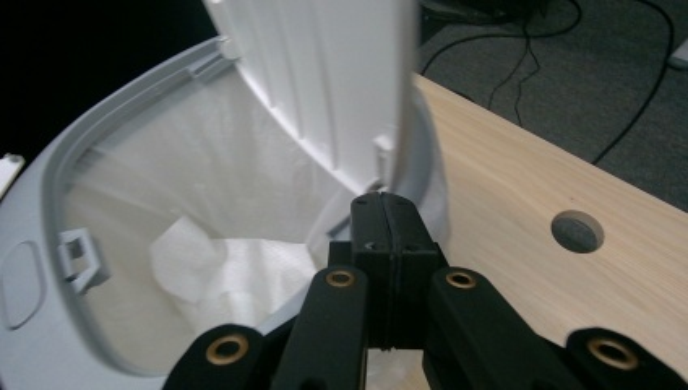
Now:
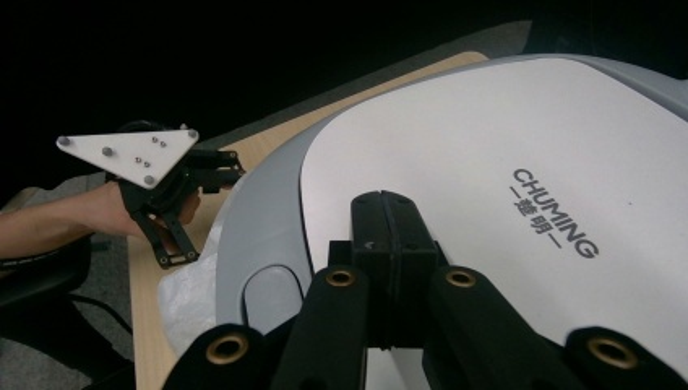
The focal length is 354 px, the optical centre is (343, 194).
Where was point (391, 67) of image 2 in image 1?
hidden
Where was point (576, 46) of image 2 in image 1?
out of view
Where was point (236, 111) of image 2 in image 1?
hidden
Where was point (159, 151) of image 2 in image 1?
out of view
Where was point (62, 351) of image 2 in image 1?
out of view
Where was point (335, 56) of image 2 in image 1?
hidden
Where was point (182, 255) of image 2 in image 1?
hidden
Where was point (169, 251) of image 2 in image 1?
hidden
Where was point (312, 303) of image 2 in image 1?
on the gripper
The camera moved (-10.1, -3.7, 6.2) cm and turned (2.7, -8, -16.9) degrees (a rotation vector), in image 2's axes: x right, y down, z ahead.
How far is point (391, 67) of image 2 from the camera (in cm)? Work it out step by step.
Same point in image 1: hidden, so can't triangulate
Depth by eye ≈ 149.6 cm
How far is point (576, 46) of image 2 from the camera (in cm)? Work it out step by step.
Same point in image 1: out of view, so can't triangulate
Depth by eye ≈ 140.5 cm
